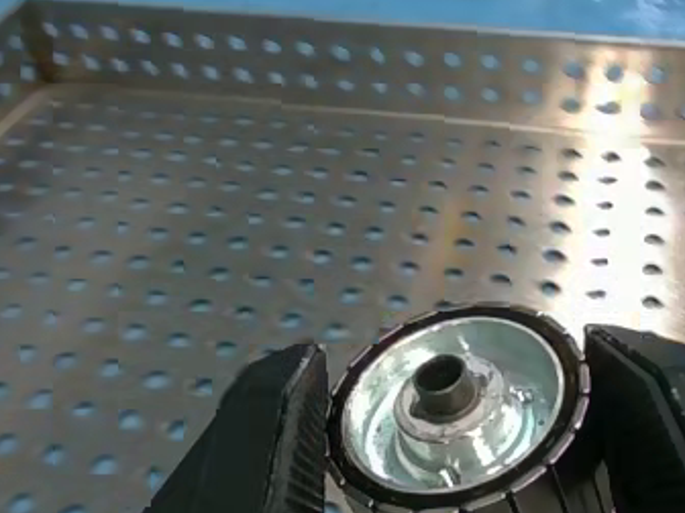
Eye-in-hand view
the surface at (162, 151) depth estimate (millimetres) = 336
the surface at (633, 49) ↔ the surface at (580, 147) distance (millimetres) = 42
spatial distance the surface at (506, 226) to the surface at (162, 324) (millimetres) = 122
measured depth of the surface at (141, 400) (millimetres) = 241
